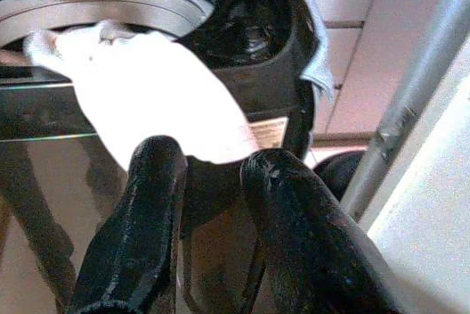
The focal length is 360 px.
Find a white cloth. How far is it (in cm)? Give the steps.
Pixel: (141, 86)
Edge pixels: (97, 132), (191, 52)
Size in the image = sqrt((191 - 97)**2 + (132 - 52)**2) = 123 px
True size ~ 9.7 cm
Depth = focal length * true size / size in the image = 360 * 9.7 / 123 = 28.4 cm
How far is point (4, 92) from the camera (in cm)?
29.3
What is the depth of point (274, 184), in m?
0.080
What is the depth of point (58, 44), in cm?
31.2
